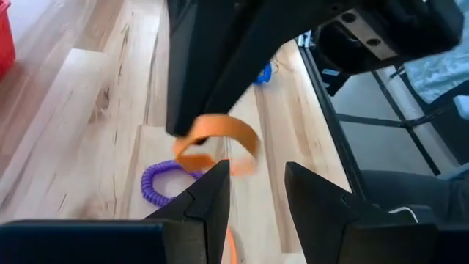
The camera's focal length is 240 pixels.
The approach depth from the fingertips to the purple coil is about 9.6 cm.
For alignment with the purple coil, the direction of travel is left.
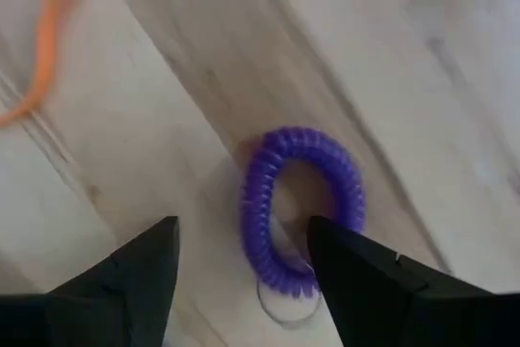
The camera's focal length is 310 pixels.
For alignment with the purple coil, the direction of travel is right.
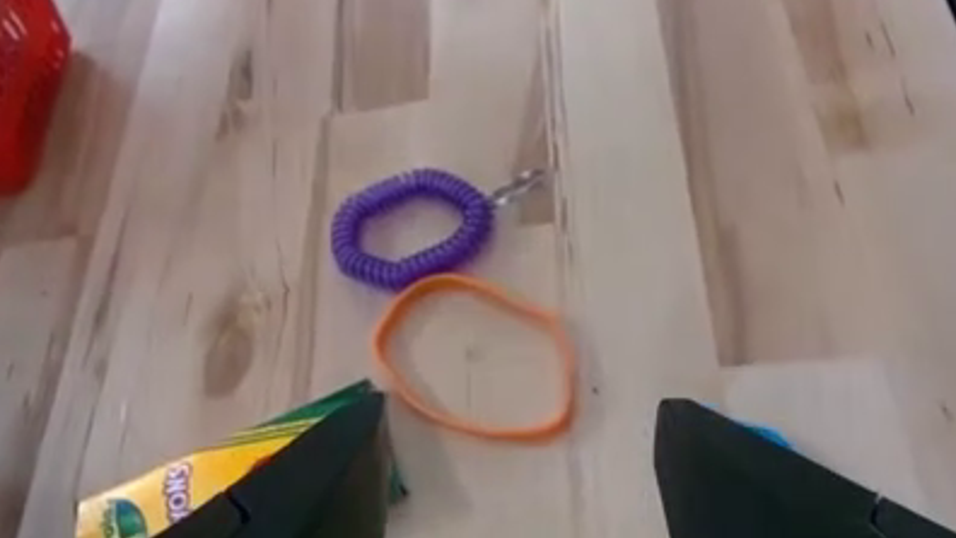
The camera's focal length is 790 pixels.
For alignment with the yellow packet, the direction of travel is left.
